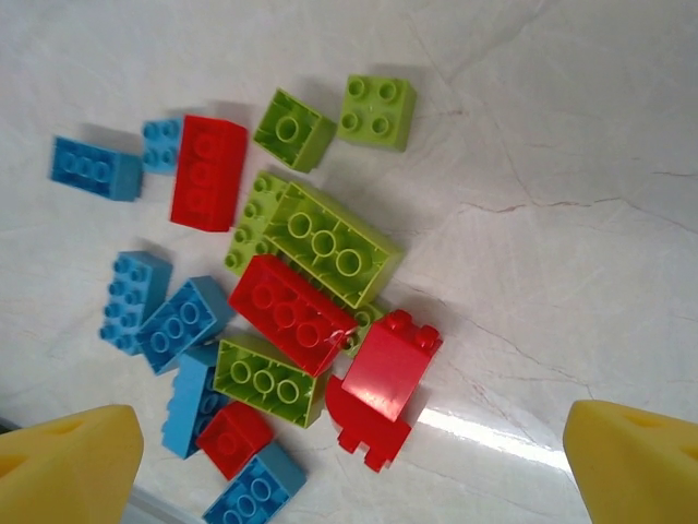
Would moving right or moving left take the gripper toward the red brick at pixel (291, 314)? left
How do I get the red brick at pixel (291, 314) to the location of the lime brick at pixel (331, 242)? Answer in camera directions: left/right, up/down, forward/back. (Unit: centimetres) Count left and up and forward as positive. (-2.1, 3.7, -0.7)
